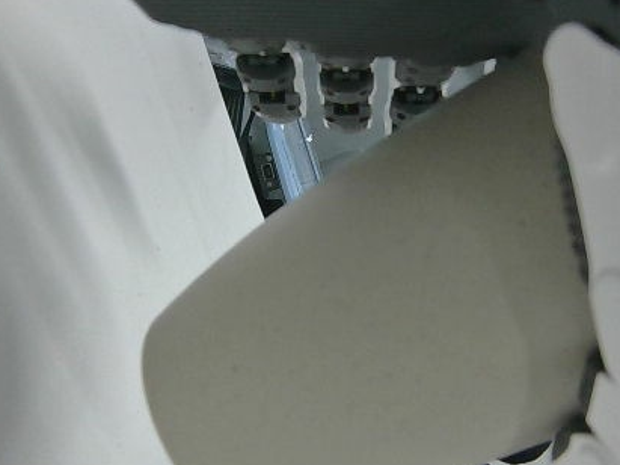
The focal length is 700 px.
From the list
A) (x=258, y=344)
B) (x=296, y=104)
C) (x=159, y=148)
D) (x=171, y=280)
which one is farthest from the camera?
(x=159, y=148)

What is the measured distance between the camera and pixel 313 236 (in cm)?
11.9

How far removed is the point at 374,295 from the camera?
110mm

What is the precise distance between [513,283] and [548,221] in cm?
1.0

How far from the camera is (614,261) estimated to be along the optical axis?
0.263 ft

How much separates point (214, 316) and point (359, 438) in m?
0.034

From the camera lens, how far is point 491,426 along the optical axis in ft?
0.362

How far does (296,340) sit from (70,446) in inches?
5.30

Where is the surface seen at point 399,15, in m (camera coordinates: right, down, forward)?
(0.011, -0.027, 0.087)

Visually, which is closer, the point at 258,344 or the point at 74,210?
the point at 258,344

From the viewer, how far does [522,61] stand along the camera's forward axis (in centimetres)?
10.6

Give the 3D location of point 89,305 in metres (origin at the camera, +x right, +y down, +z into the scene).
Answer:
(-0.078, 0.026, 0.251)

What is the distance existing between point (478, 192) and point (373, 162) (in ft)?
0.070

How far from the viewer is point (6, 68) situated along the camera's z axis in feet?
0.762

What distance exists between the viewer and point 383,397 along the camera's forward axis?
0.112 meters

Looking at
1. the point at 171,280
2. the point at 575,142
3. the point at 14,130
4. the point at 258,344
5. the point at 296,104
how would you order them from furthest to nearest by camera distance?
1. the point at 171,280
2. the point at 14,130
3. the point at 296,104
4. the point at 258,344
5. the point at 575,142

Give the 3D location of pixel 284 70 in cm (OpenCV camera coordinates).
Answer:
(-0.6, -3.7, 15.8)

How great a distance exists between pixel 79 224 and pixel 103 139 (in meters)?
0.051

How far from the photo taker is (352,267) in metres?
0.112

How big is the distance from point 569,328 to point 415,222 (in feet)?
0.091

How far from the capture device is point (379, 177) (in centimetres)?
11.5

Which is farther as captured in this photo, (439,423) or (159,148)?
(159,148)

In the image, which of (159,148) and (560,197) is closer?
(560,197)
